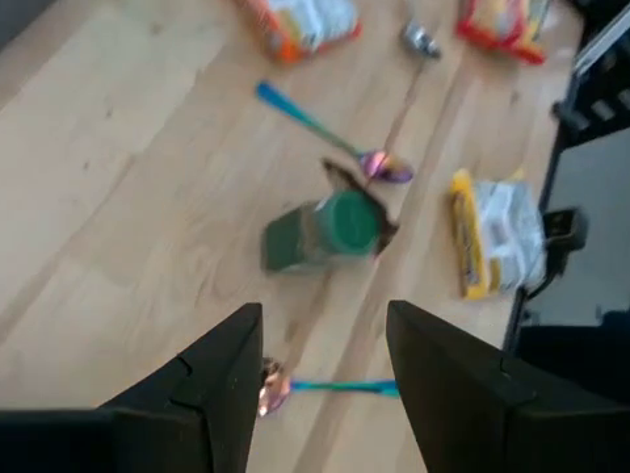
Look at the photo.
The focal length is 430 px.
Q: Give the depth of the jar located at (318, 235) relative to the camera. Give it in centimetres.
A: 28.3 centimetres
